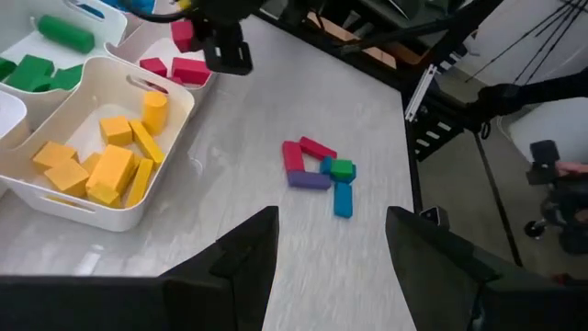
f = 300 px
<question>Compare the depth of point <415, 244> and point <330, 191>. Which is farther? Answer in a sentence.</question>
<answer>Given point <415, 244> and point <330, 191>, the farther one from the lens is point <330, 191>.</answer>
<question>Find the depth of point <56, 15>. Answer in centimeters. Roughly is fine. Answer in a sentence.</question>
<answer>From where the picture was taken, point <56, 15> is about 44 cm away.</answer>
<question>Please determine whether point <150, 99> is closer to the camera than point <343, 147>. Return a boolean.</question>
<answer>True</answer>
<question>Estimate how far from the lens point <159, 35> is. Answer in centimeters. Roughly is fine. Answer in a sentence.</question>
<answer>The image puts point <159, 35> at a depth of 54 cm.</answer>
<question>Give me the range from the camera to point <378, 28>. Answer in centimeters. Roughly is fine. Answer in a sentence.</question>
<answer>From the viewpoint of this photo, point <378, 28> is 102 cm away.</answer>
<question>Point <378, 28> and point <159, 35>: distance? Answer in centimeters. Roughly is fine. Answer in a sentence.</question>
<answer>The estimated distance from point <159, 35> to point <378, 28> is 75 cm.</answer>
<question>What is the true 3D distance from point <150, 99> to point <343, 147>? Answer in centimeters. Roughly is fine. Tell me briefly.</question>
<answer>Straight-line distance, point <150, 99> to point <343, 147>: 36 cm.</answer>
